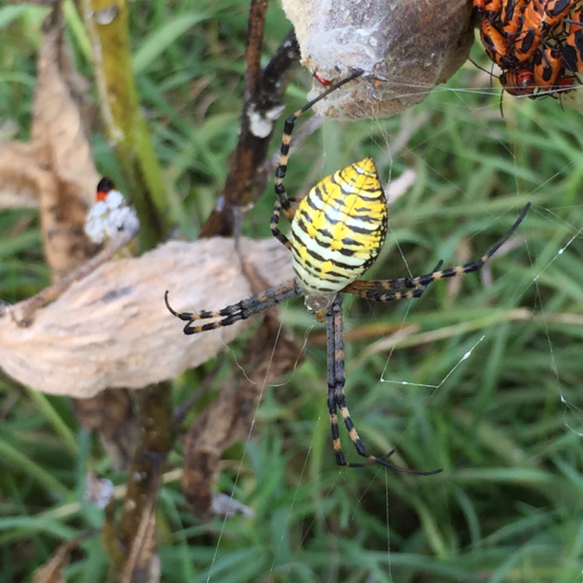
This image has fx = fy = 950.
Need depth of the banded argiope spider located at (334, 266) from the camera. [millimeters]

129

Quick one: is the banded argiope spider located at (334, 266) under 70 mm wide? Yes or no?

yes

